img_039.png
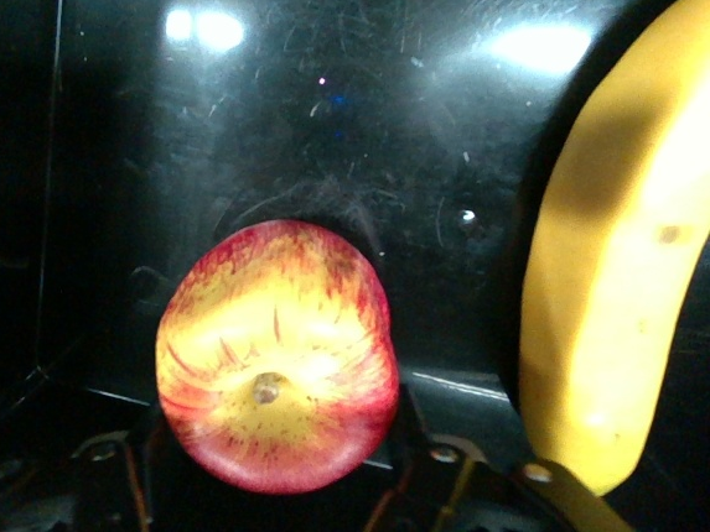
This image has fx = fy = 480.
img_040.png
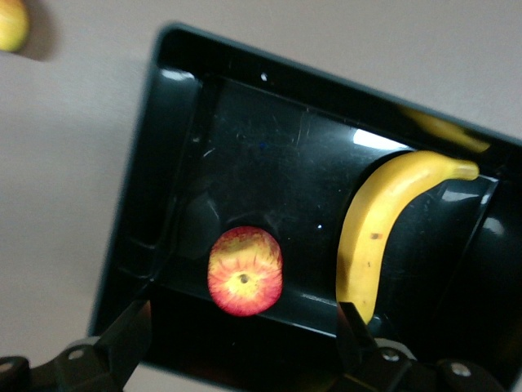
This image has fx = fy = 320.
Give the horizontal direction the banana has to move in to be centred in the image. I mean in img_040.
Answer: left
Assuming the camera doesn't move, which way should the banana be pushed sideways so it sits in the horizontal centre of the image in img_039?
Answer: left
